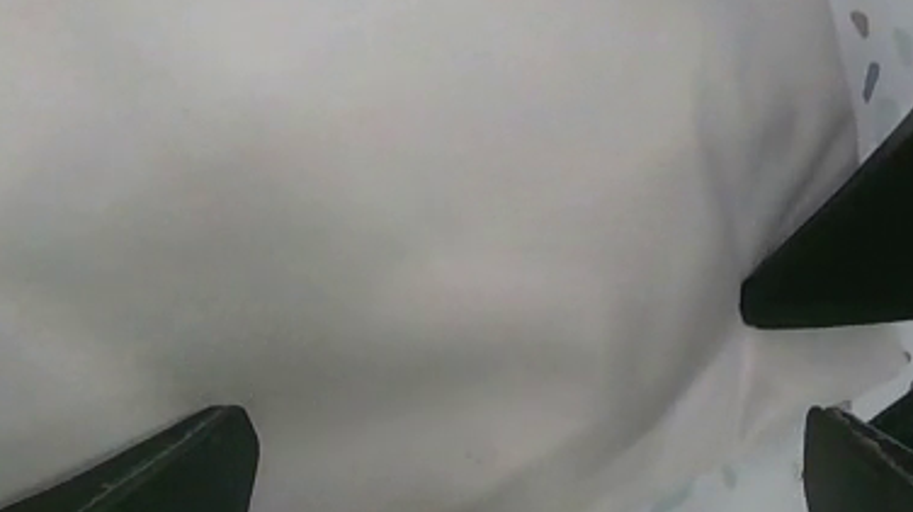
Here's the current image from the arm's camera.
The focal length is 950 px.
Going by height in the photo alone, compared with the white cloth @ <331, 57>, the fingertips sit lower.
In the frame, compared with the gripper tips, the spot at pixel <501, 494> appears lower.
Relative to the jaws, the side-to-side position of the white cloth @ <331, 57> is 4.2 centimeters to the left.
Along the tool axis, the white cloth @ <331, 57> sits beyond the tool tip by 8.3 centimeters.
